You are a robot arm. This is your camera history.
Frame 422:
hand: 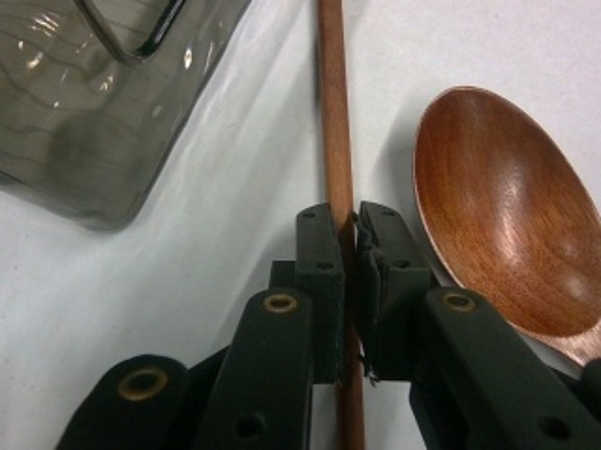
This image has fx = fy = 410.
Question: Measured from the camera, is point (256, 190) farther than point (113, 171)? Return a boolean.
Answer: True

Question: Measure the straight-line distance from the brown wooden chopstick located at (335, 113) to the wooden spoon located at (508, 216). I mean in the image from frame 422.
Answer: It comes to 5.4 centimeters.

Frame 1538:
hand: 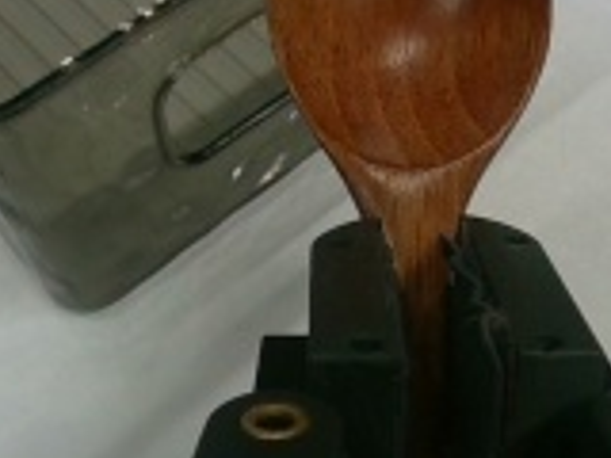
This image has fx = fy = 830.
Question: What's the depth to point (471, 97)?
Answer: I'd say 11.6 centimeters.

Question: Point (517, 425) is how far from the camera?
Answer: It's roughly 7.6 centimeters from the lens.

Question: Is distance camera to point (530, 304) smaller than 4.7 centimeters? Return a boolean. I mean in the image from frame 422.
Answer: False

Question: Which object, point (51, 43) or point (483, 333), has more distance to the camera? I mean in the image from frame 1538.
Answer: Point (51, 43).

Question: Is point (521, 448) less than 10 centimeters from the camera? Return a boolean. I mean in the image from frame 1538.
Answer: True

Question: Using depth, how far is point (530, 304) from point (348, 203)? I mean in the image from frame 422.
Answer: My estimate is 5.1 centimeters.

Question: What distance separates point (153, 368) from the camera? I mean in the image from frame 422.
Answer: Close to 6.2 centimeters.

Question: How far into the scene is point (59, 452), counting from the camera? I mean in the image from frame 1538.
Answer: 18.6 centimeters or so.

